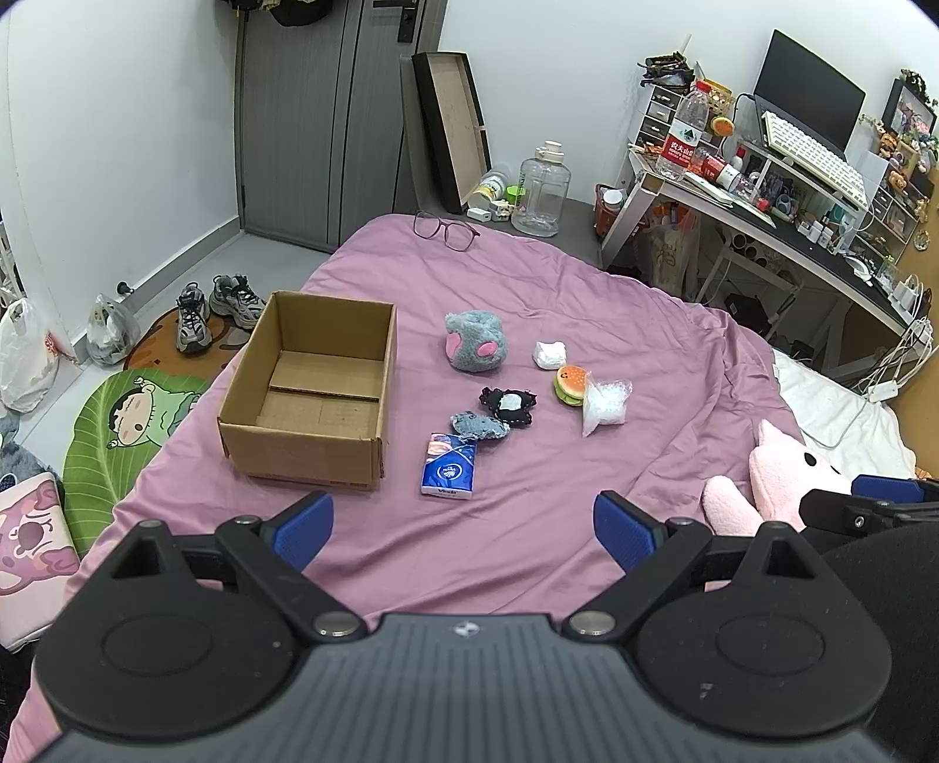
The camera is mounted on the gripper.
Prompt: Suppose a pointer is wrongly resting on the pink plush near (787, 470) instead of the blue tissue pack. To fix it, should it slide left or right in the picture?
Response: left

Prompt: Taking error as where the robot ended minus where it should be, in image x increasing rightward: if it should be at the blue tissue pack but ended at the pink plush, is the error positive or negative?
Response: positive

